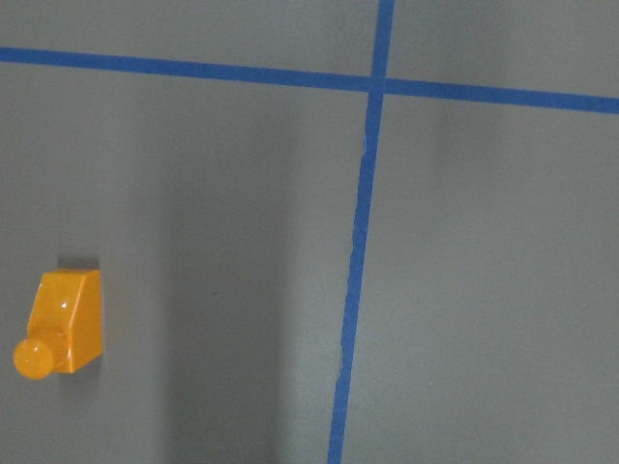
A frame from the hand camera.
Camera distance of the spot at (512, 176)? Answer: about 11.7 in
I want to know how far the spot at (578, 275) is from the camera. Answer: about 11.9 in
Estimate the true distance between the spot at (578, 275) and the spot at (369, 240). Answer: about 5.6 in
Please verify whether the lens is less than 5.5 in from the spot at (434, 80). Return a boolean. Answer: false
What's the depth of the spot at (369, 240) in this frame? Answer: about 12.1 in
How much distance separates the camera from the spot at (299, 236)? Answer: about 12.2 in
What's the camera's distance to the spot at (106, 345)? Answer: about 12.9 in
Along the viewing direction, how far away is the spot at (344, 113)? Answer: about 11.8 in
